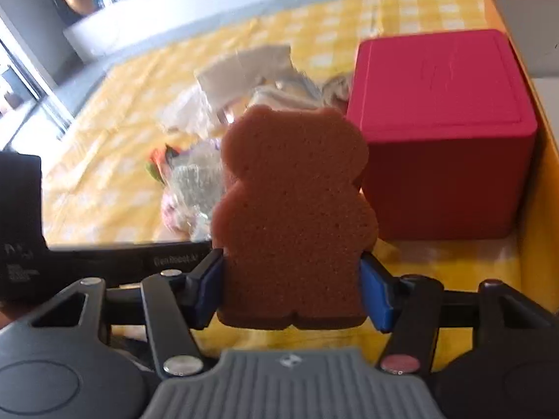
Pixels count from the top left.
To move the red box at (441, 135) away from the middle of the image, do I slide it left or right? Right.
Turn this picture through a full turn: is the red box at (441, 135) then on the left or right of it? Right.
